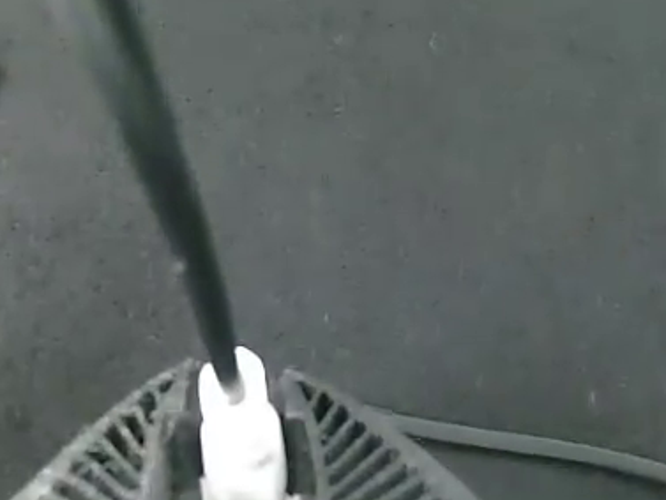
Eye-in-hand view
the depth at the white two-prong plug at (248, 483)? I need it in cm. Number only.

11.7

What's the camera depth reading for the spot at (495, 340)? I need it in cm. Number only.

22.2

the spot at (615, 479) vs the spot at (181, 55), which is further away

spot at (181, 55)

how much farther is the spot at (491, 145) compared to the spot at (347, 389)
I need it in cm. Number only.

4.0

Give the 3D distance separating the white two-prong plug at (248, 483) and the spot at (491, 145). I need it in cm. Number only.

16.3

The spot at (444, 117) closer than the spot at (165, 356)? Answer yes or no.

No.

